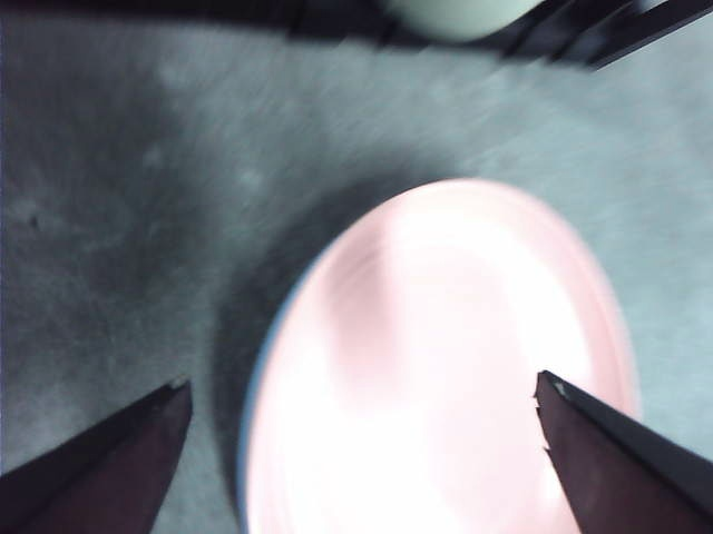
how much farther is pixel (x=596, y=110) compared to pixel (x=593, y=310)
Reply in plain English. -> I'd say 0.073 m.
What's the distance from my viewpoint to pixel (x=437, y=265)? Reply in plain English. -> Approximately 0.228 m.
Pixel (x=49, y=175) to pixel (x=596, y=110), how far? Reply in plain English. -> About 0.308 m apart.
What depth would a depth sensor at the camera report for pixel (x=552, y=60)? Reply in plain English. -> Estimated at 0.305 m.
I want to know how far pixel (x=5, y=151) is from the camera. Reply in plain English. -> I'd say 0.156 m.
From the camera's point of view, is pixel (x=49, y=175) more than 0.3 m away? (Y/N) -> N.
